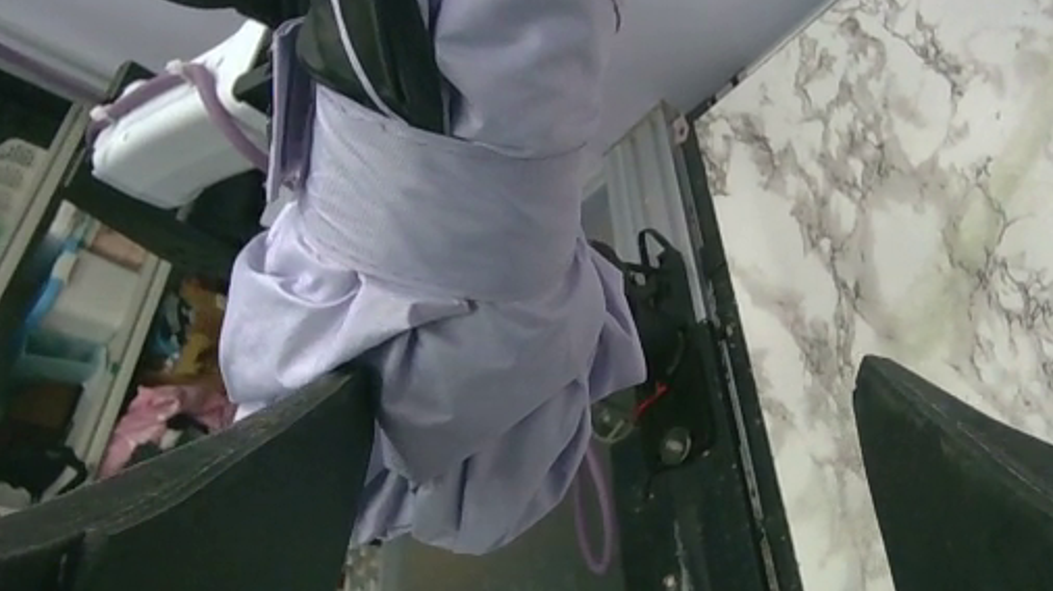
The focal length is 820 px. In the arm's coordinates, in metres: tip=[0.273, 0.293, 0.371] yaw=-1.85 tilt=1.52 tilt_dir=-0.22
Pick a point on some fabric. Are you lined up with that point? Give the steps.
Fabric: at (425, 257)
Spot straight below the gripper: (613, 374)
Offset right in the image ~ -0.005 m
Offset up in the image ~ 0.009 m
Image right, in the arm's axes = (cos(yaw), sin(yaw)) = (cos(-1.85), sin(-1.85)) = (-0.276, -0.961)
Image up, in the arm's axes = (-sin(yaw), cos(yaw)) = (0.961, -0.276)
Move = offset right * image right + offset up * image up = -0.005 * (-0.276, -0.961) + 0.009 * (0.961, -0.276) = (0.010, 0.002) m
Target = tip + move = (0.273, 0.293) + (0.010, 0.002) = (0.283, 0.295) m
Distance to move = sqrt(0.010**2 + 0.002**2) = 0.010 m
Lined up (within 0.02 m)? 0.010 < 0.02, so yes
